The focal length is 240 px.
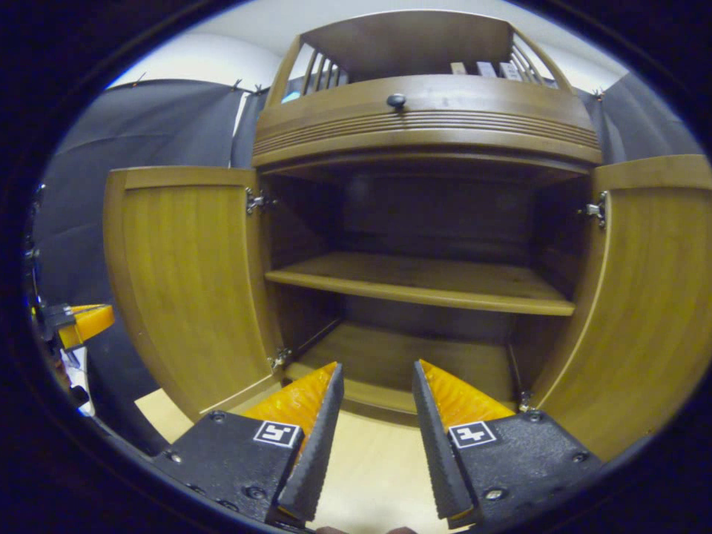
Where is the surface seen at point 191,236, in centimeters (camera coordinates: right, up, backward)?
(-25.4, 5.3, -30.0)

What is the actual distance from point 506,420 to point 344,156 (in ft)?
1.187

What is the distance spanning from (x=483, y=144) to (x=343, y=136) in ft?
0.625

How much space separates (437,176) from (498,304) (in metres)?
0.389

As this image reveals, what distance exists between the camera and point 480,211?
0.496 meters

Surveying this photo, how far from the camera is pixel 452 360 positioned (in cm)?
53.1

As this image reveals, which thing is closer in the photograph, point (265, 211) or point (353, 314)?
point (265, 211)

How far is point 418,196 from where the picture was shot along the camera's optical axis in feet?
1.798

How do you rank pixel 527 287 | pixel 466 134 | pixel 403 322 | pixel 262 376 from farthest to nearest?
pixel 403 322 > pixel 262 376 > pixel 527 287 > pixel 466 134

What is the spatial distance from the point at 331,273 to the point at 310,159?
22.4cm

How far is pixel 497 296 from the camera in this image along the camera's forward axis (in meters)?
0.288

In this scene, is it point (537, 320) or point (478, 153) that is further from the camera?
point (537, 320)

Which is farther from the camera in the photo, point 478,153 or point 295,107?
point 295,107

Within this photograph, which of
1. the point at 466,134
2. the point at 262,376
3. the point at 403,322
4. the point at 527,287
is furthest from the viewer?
the point at 403,322

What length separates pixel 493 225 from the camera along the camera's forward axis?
0.491 metres

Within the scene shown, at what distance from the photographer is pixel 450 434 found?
2.37 inches

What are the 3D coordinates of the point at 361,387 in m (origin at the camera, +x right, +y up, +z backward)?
(0.007, -0.295, -0.455)

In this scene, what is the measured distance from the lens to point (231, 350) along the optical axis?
1.245ft

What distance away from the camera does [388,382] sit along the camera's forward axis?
46.9cm

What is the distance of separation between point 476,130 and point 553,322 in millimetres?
355

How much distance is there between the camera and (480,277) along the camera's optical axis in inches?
14.80

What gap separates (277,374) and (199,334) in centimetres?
22.9

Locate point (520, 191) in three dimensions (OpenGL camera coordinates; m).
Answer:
(0.383, 0.208, -0.439)
